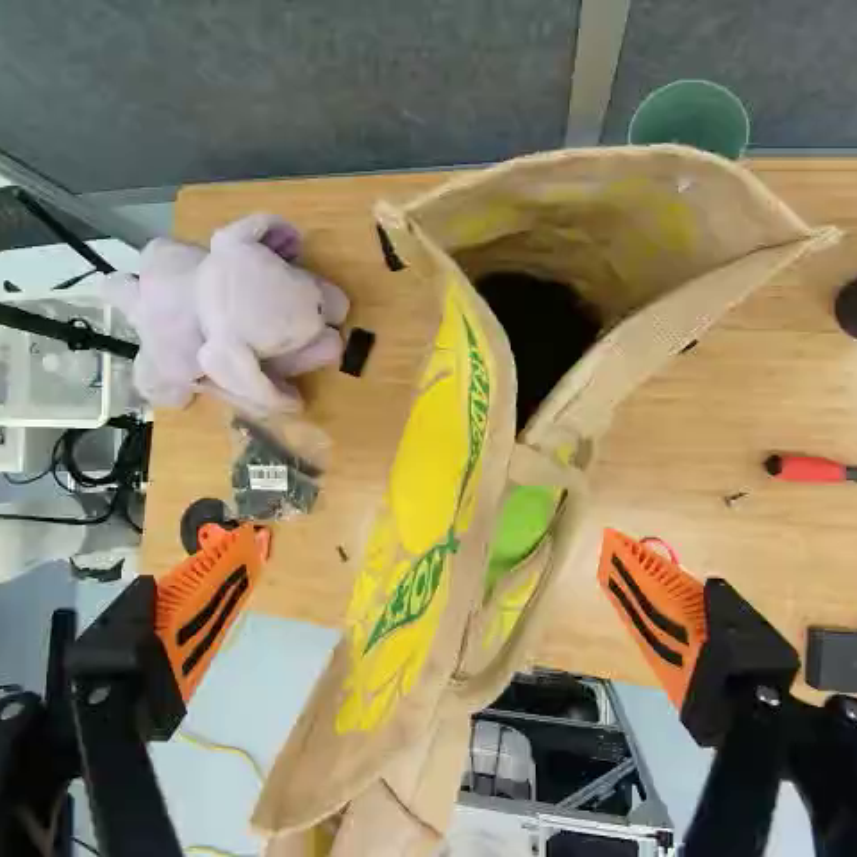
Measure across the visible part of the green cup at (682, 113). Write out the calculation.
Real span ≈ 9.6 cm
Edges: (638, 107), (749, 124)
Span in pixels = √((749 − 638)² + (124 − 107)²) = 112 px
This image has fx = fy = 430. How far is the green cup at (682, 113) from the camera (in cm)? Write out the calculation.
Distance = focal length × real span / span in pixels = 430 × 9.6 / 112 = 36.9 cm
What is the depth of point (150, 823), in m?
0.08
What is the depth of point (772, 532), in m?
0.46
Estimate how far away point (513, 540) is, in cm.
42.5
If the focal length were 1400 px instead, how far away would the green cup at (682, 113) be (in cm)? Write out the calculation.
Distance = focal length × real span / span in pixels = 1400 × 9.6 / 112 = 120.0 cm
